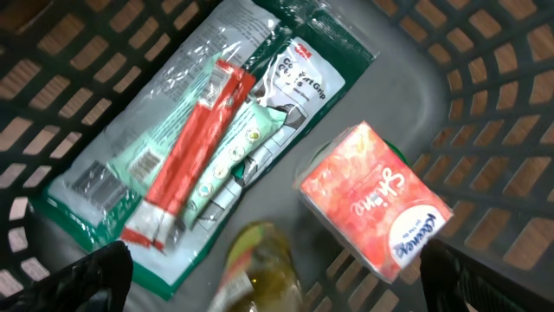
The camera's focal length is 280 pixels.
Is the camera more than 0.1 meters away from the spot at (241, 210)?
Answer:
yes
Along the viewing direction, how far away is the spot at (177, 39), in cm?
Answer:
around 23.7 centimeters
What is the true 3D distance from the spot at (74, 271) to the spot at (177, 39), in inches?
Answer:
around 8.4 inches
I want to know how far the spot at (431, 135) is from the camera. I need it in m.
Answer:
around 0.254 meters
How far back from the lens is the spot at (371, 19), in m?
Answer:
around 0.260 meters
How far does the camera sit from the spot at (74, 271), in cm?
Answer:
around 6.9 centimeters
